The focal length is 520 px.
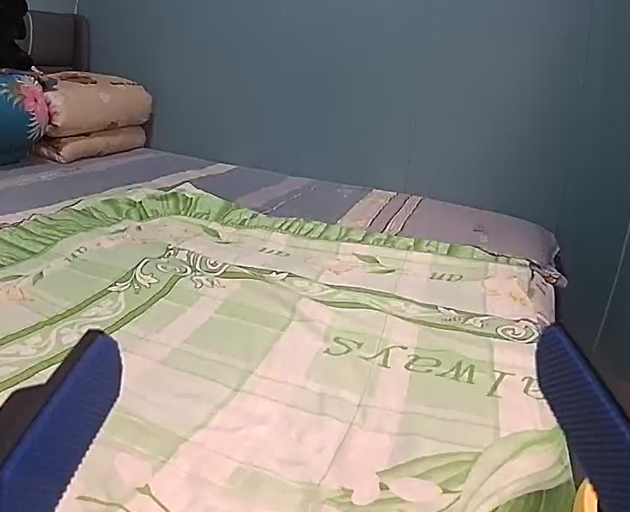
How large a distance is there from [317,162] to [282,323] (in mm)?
1347

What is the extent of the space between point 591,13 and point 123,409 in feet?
6.108

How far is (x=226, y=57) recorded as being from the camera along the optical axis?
211.7cm

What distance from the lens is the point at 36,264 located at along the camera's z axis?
0.893 meters

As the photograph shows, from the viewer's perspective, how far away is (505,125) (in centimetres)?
175.9

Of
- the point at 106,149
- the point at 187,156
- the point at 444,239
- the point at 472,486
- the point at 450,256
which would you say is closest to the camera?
the point at 472,486

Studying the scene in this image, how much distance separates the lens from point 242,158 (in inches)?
86.51

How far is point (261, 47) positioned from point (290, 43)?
0.437 ft

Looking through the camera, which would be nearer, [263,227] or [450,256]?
[450,256]

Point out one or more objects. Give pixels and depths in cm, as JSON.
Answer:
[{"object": "green floral quilt", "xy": [244, 373], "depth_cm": 68.0}]

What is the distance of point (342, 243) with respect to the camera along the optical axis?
46.51 inches

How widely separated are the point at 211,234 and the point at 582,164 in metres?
1.331

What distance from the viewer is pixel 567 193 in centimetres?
173.3

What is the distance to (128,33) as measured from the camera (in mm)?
2284

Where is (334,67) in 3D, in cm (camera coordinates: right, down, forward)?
(7.7, -73.5, 194.9)

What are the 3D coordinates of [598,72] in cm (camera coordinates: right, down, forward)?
(101.5, -62.7, 157.7)

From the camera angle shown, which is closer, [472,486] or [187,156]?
[472,486]

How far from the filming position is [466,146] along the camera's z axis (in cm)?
183.8
